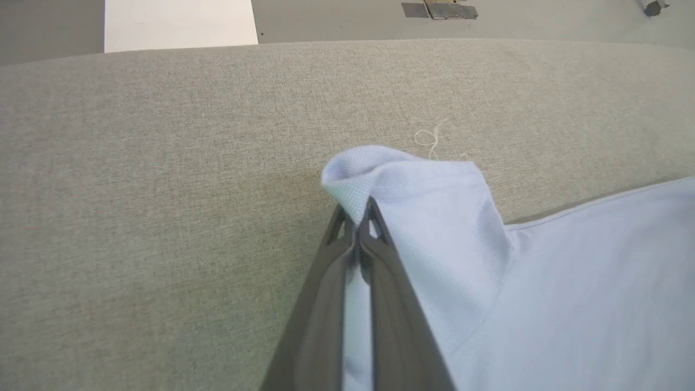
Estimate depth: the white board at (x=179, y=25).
about 372 millimeters
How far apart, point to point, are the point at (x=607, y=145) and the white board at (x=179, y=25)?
about 520 millimeters
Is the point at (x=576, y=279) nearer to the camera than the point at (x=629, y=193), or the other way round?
the point at (x=576, y=279)
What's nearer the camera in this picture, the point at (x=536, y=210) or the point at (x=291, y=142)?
the point at (x=291, y=142)
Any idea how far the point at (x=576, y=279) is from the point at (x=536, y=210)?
about 53 millimeters
